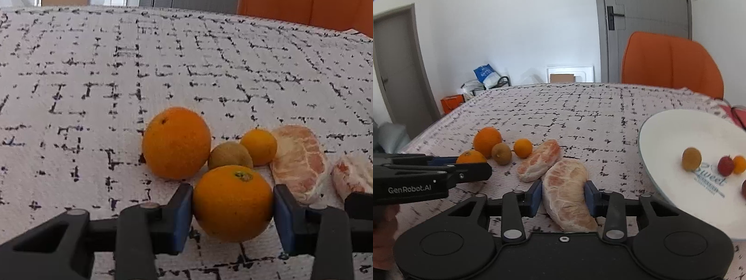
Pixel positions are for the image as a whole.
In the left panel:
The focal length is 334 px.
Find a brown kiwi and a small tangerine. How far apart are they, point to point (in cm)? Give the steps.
Brown kiwi: pixel (229, 155), depth ≈ 19.1 cm
Small tangerine: pixel (258, 146), depth ≈ 21.4 cm
Difference across the image ≈ 1.9 cm
Depth difference = 21.4 - 19.1 = 2.3 cm
Total distance = √(difference across the image² + depth difference²) = √(1.9² + 2.3²) = 3.0 cm
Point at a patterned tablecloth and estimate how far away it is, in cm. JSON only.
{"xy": [59, 100], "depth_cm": 22.6}
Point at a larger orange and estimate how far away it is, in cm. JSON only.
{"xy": [177, 142], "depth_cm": 17.9}
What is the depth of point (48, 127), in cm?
19.9
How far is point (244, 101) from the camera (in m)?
0.277
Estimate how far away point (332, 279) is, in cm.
6.3
